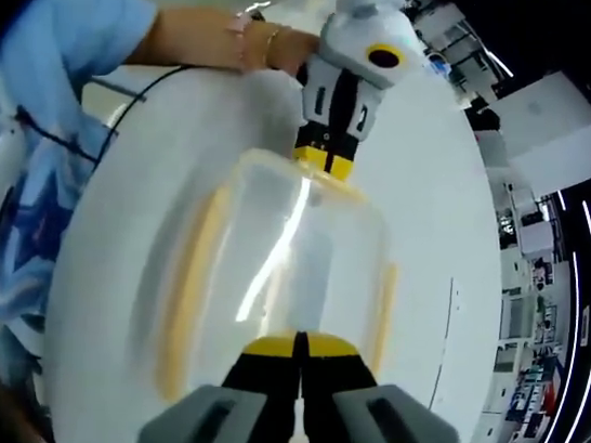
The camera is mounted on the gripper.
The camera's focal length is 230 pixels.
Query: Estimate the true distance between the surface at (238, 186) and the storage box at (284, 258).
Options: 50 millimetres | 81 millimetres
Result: 81 millimetres
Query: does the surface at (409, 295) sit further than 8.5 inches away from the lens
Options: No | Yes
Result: Yes
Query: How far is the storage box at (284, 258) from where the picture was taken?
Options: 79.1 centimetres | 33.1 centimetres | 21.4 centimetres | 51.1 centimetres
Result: 21.4 centimetres
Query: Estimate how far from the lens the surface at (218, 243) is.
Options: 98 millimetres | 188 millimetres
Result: 188 millimetres
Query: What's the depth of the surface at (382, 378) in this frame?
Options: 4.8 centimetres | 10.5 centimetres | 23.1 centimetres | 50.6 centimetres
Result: 23.1 centimetres
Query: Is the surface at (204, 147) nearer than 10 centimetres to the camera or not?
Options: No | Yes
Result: No
